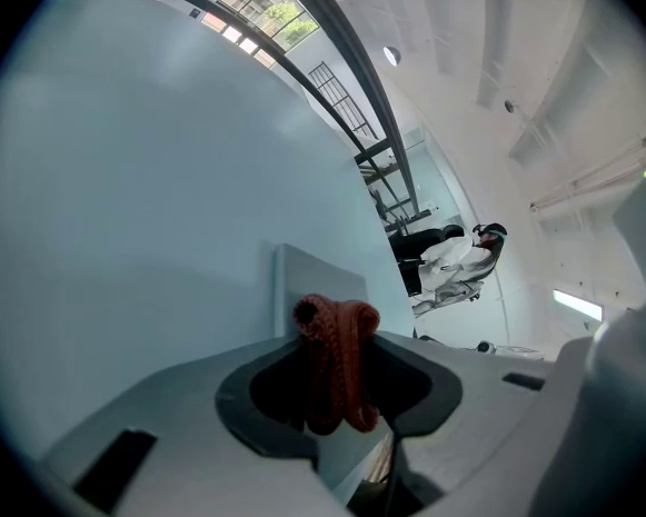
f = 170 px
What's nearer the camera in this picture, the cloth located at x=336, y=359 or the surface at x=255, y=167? cloth located at x=336, y=359
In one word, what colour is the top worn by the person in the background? White
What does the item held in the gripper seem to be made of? It seems to be made of a soft, textured fabric.
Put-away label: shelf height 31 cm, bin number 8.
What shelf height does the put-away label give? The label gives a shelf height of 31 cm.
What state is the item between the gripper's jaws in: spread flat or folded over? Folded over and bunched up
